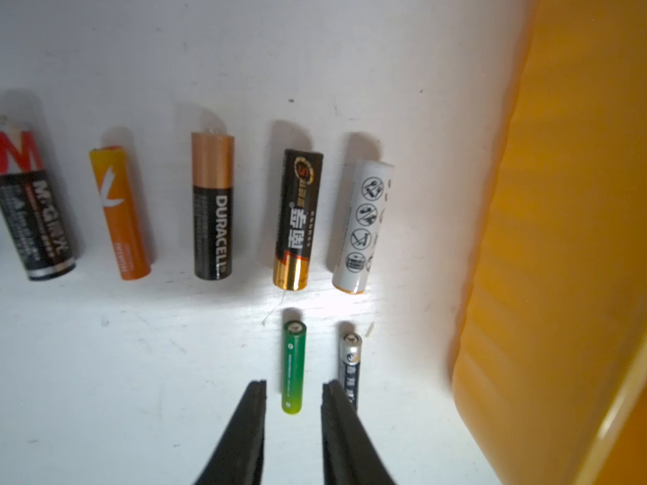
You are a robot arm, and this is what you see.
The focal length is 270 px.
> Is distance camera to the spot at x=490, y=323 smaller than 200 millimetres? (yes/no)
yes
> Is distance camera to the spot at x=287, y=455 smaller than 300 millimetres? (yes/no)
yes
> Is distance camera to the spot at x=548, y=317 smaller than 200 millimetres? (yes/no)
yes
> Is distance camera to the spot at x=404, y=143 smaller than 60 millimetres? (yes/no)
no
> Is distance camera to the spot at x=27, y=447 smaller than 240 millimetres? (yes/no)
yes
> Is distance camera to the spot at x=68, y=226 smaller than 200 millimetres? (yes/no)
yes
